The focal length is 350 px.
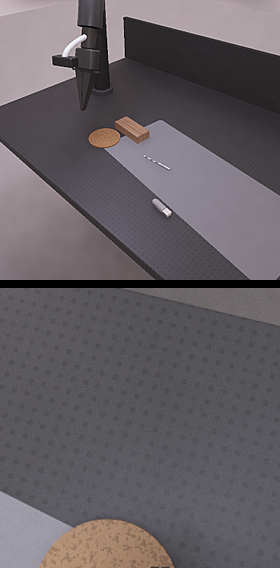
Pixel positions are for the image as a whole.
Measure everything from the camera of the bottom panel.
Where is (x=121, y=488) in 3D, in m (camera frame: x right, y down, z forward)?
(-0.013, 0.045, 0.258)

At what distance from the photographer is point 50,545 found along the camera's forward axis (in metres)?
0.255

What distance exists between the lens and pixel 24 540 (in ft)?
0.845

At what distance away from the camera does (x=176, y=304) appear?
28.0 cm

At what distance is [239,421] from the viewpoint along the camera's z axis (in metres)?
0.257

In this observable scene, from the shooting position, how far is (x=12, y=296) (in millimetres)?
297

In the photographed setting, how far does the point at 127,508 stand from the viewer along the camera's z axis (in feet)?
0.836

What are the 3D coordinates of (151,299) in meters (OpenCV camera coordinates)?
(0.009, -0.103, 0.283)

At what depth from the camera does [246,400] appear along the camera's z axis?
26.0 cm

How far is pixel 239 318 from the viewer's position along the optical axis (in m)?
0.272

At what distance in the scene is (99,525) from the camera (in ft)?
0.819
